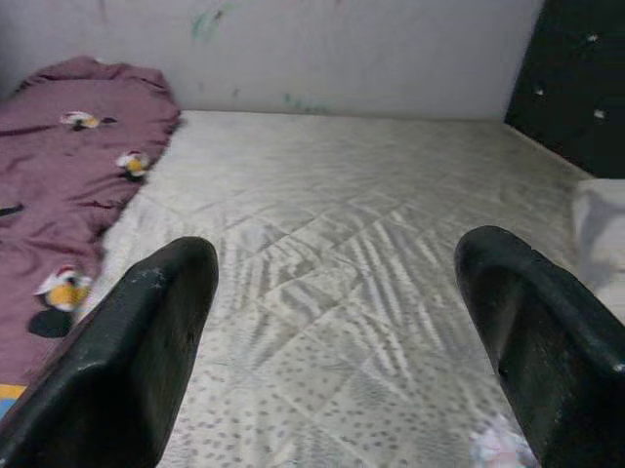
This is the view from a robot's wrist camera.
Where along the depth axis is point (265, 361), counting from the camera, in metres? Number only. 0.524
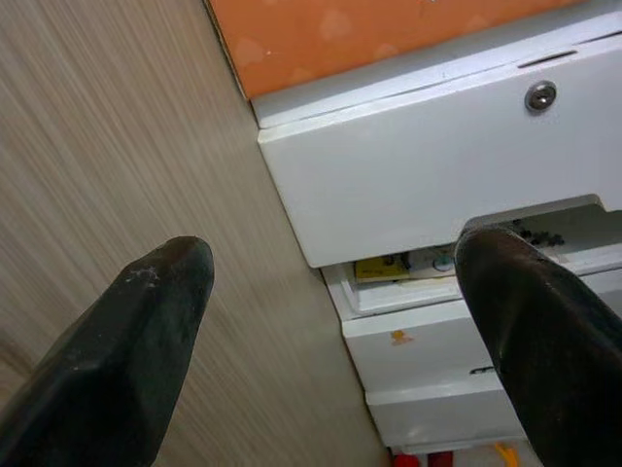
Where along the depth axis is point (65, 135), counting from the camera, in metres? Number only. 0.120
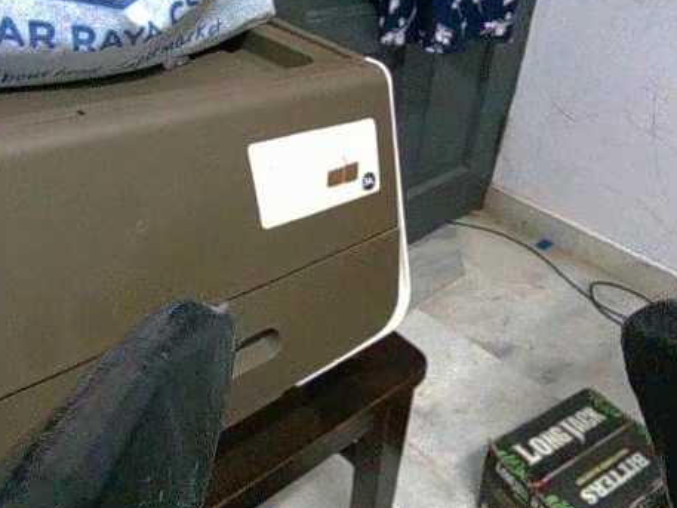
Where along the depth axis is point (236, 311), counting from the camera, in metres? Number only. 0.355
